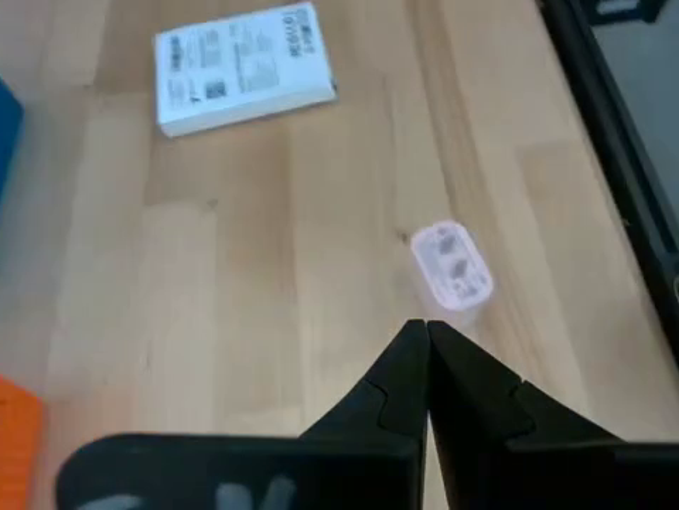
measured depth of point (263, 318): 25.5 cm
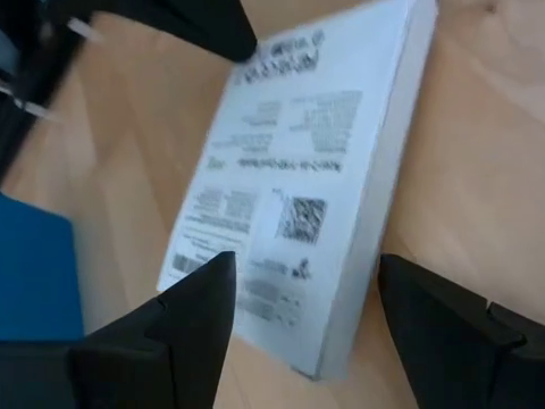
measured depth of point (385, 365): 9.6 cm
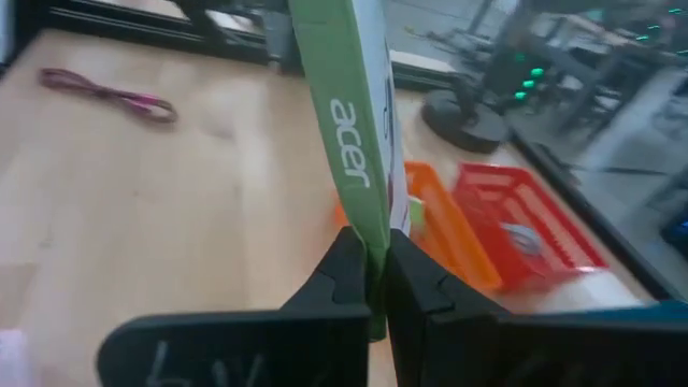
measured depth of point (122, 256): 26.4 cm
